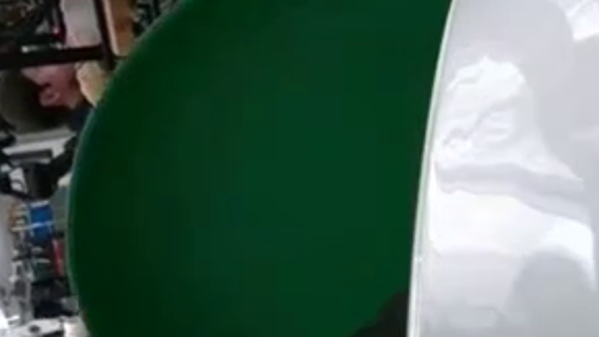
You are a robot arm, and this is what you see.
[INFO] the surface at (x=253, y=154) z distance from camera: 27.5 centimetres.
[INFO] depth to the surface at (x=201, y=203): 27.6 centimetres.
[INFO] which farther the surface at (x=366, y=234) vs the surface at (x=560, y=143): The surface at (x=366, y=234).
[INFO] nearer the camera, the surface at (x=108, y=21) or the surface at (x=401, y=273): The surface at (x=401, y=273).
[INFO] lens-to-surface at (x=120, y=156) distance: 26.3 centimetres.
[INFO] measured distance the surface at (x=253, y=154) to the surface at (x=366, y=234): 6.3 centimetres.
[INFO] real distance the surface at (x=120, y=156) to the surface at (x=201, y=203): 3.5 centimetres.
